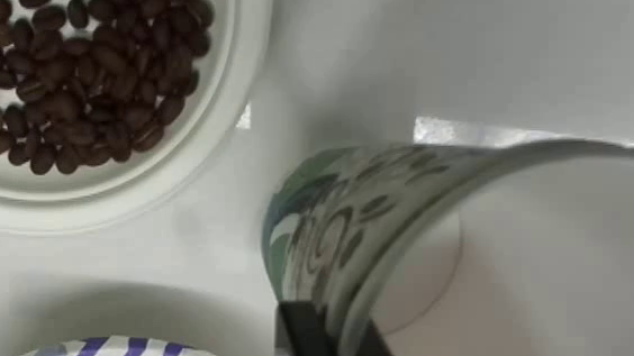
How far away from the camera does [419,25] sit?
0.279 m

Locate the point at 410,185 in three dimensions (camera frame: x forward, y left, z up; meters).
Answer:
(0.163, -0.017, -0.002)

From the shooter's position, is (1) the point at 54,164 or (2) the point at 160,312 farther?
(2) the point at 160,312

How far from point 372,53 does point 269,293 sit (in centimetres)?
9.4

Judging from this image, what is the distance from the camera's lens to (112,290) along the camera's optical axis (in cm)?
29.8

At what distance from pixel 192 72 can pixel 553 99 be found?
11.9cm

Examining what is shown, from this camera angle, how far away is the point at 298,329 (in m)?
0.154

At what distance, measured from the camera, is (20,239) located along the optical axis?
288mm

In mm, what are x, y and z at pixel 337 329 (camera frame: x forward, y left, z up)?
(152, -4, -28)

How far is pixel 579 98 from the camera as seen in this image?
0.294 metres

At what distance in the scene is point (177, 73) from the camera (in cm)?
26.9

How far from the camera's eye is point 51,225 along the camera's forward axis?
284 mm

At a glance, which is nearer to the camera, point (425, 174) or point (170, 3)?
point (425, 174)

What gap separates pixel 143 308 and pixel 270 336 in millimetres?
50

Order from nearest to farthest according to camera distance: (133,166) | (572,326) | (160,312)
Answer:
(572,326)
(133,166)
(160,312)

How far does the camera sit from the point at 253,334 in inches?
12.24

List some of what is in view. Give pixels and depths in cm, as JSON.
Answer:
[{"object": "paper plate", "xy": [25, 206], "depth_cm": 28.2}]

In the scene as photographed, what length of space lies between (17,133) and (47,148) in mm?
11
